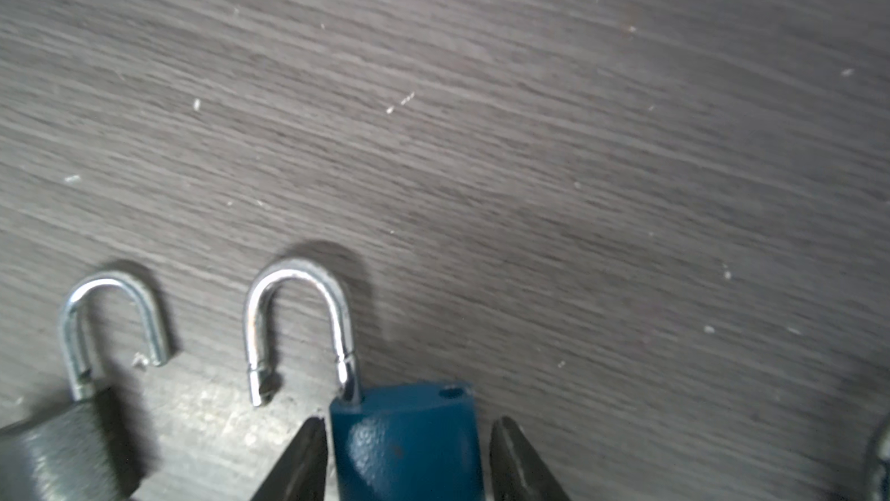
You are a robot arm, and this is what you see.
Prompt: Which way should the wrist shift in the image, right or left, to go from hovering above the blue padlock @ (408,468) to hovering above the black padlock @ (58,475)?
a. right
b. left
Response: b

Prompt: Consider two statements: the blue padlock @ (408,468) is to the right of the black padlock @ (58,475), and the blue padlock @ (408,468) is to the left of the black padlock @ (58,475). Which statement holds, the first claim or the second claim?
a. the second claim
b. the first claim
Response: b

